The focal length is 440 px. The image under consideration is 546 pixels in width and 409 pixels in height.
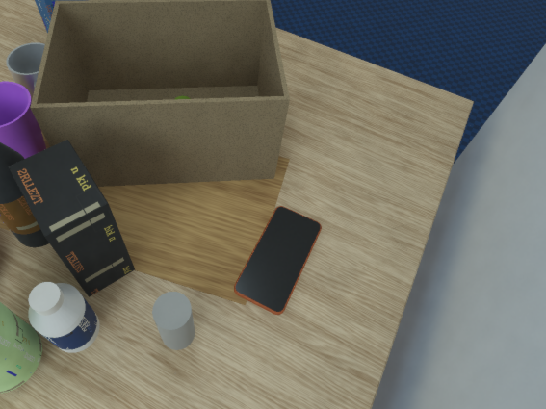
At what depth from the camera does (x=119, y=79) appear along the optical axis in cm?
70.6

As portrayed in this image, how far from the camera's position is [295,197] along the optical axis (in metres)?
0.657

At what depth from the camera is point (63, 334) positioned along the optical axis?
0.452m

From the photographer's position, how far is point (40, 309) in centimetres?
41.9

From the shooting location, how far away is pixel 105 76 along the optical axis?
0.697 meters

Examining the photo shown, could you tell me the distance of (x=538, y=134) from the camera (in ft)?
1.754

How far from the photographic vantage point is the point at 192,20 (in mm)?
630

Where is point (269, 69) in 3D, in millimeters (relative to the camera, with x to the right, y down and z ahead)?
(-6, -193, 626)

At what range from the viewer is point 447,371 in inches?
18.73

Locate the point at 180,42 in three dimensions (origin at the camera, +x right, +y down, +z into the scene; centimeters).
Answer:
(-14.3, -25.0, 66.1)

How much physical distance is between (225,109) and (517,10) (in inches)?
83.31

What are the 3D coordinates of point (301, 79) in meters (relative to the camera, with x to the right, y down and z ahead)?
(0.050, -0.224, 0.786)

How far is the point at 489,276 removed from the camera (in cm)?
48.2
